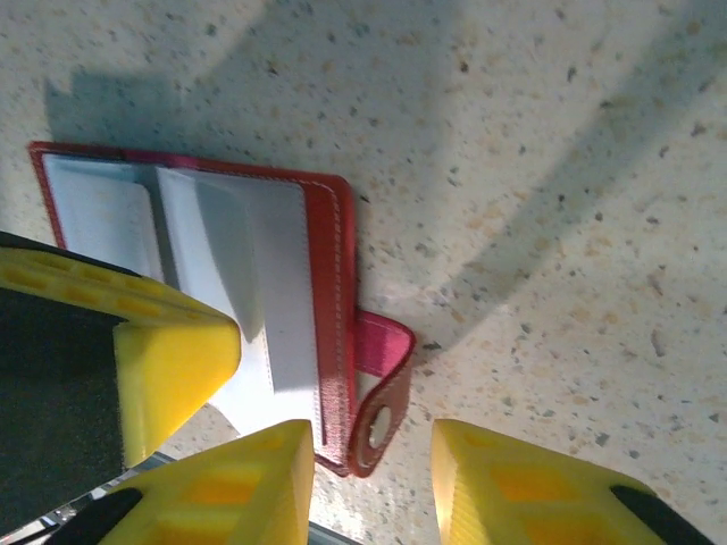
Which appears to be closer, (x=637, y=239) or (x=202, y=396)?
(x=637, y=239)

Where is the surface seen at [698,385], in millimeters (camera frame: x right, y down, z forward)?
(72, 23, 95)

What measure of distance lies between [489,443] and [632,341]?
4.6 cm

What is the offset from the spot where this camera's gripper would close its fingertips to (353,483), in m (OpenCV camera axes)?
(-0.006, 0.042, 0.072)

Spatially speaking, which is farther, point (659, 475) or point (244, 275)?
point (244, 275)

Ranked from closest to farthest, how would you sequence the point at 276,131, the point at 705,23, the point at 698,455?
the point at 705,23 < the point at 698,455 < the point at 276,131

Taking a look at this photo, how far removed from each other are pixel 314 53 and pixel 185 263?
0.279ft

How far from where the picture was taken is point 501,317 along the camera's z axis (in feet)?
0.370

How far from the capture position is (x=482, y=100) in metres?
0.097

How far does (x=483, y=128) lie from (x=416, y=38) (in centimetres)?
2.6

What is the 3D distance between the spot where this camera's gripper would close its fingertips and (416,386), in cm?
4.4

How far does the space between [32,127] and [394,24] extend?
17.7 cm

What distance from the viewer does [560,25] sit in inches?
3.36

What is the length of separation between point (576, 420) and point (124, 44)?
17.9 centimetres

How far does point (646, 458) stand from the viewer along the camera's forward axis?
10.6 centimetres

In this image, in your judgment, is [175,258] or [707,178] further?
[175,258]

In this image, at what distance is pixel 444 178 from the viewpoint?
108 mm

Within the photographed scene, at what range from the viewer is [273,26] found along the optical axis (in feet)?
0.383

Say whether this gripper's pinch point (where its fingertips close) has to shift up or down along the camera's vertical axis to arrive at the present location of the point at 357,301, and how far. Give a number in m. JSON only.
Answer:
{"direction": "up", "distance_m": 0.027}

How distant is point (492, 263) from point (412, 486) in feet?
0.283

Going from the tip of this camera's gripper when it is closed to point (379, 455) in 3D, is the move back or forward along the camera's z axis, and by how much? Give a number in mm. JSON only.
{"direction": "forward", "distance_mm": 39}

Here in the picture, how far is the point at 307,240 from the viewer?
128mm

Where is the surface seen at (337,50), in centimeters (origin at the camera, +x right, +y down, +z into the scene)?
(-0.7, -5.6, 11.0)

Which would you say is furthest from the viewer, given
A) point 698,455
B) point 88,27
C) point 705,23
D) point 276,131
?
point 88,27

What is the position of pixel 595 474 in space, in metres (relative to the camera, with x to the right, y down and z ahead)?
(0.034, 0.029, 0.066)

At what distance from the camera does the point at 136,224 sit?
6.40 inches

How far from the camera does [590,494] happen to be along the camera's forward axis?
2.40 inches
